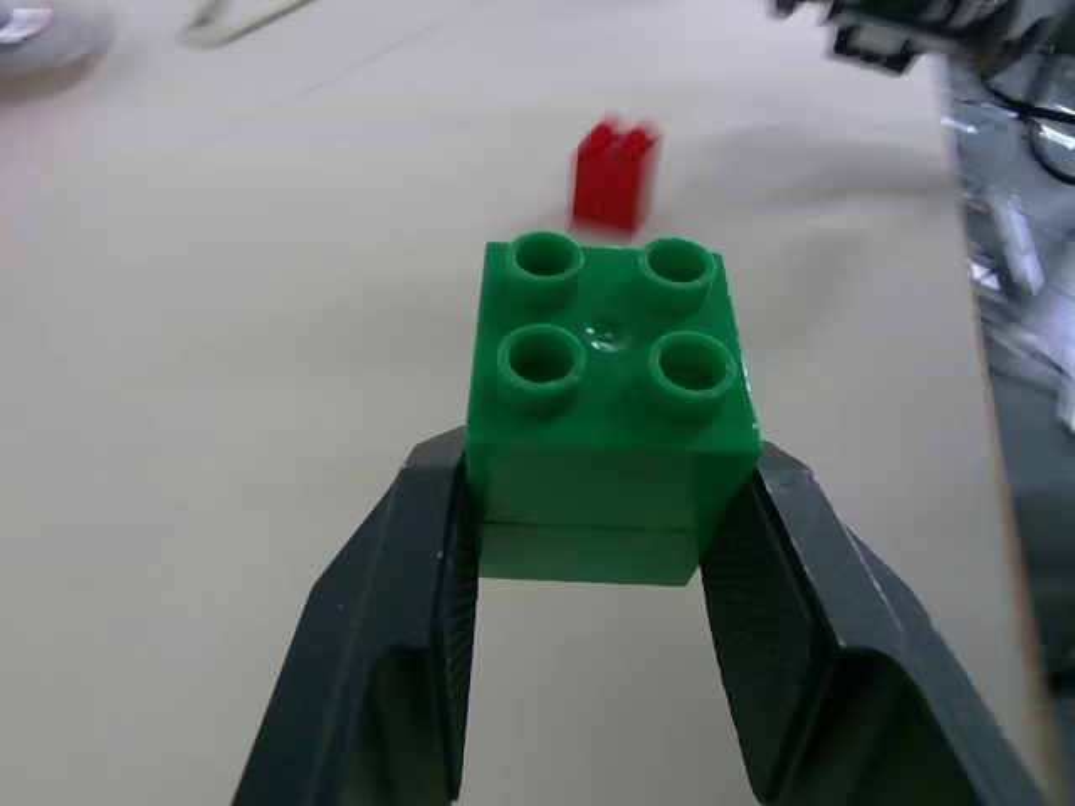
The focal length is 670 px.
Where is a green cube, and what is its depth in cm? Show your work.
Location: (613, 444)
Endpoints: (469, 402), (754, 416)
Apparent size = √((754 - 469)² + (416 - 402)²) = 285 px
Physical size ≈ 3.3 cm
Depth = focal length × physical size / apparent size = 670 × 3.3 / 285 = 7.8 cm
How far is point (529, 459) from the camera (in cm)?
7.4
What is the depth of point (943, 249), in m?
0.306
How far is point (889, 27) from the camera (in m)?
0.300
